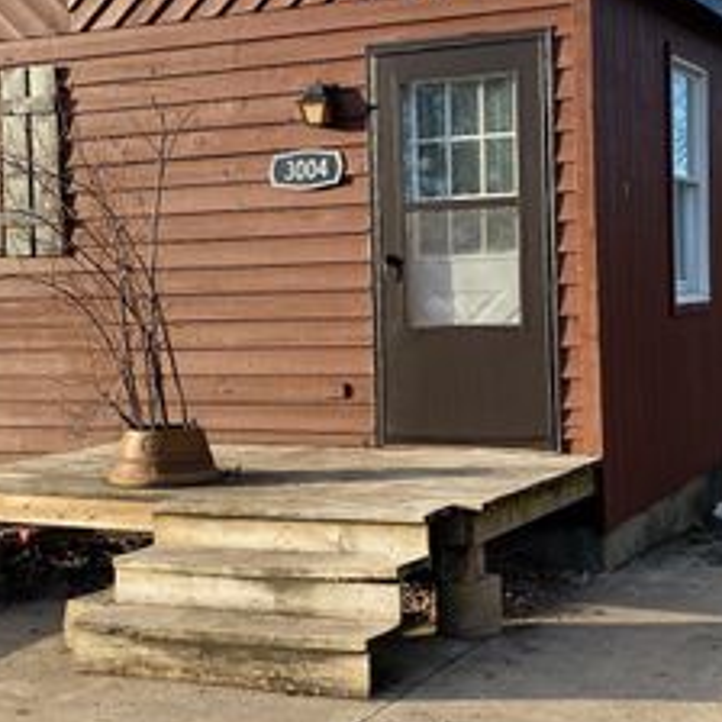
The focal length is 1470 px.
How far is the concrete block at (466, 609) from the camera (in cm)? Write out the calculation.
Edges: (437, 605), (503, 605)
Actual size ≈ 25.8 cm
Size in pixels = 503 − 437 = 66 px
Distance = focal length × actual size / size in pixels = 1470 × 25.8 / 66 = 574.6 cm
